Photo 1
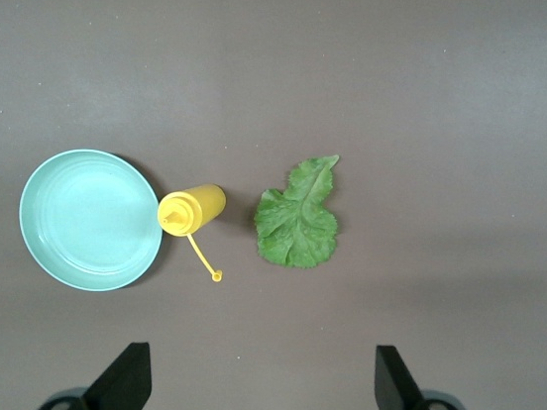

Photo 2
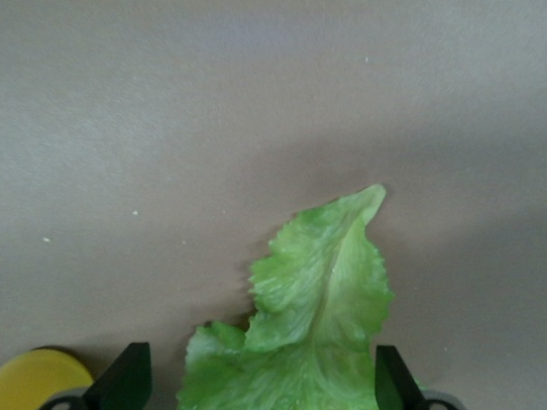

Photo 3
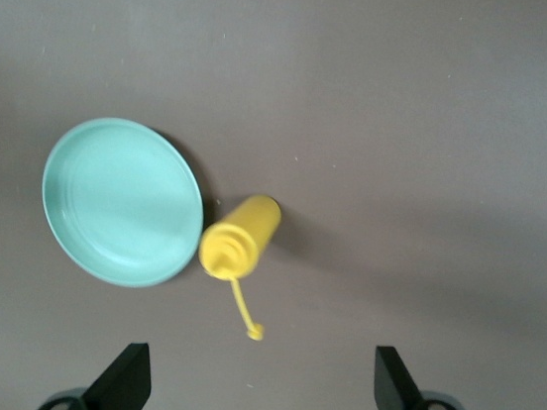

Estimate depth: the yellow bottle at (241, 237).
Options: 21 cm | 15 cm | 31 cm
31 cm
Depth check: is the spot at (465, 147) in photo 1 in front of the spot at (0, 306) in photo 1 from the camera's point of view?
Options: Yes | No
Yes
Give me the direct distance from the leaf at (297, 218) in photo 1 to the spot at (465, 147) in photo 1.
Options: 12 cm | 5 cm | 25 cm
25 cm
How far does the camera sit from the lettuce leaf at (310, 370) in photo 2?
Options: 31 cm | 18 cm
18 cm
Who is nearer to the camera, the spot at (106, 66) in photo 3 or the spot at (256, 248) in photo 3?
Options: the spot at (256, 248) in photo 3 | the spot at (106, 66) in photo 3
the spot at (256, 248) in photo 3
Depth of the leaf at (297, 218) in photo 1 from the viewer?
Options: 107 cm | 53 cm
53 cm
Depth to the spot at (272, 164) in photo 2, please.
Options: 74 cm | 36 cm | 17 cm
17 cm
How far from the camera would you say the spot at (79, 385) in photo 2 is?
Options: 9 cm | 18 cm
18 cm
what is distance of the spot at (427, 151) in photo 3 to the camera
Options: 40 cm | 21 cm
40 cm
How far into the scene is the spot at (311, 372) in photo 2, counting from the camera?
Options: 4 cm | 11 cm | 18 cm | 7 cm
18 cm
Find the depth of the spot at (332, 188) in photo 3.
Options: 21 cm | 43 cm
43 cm
